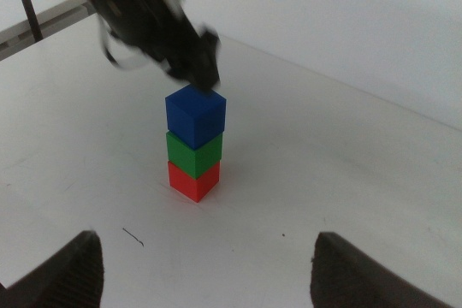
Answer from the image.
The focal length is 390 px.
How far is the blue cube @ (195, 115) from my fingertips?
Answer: 298 mm in a straight line.
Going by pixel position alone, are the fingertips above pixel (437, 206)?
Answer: No.
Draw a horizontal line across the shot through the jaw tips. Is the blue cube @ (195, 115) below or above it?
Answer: The blue cube @ (195, 115) appears above the jaw tips in the shot.
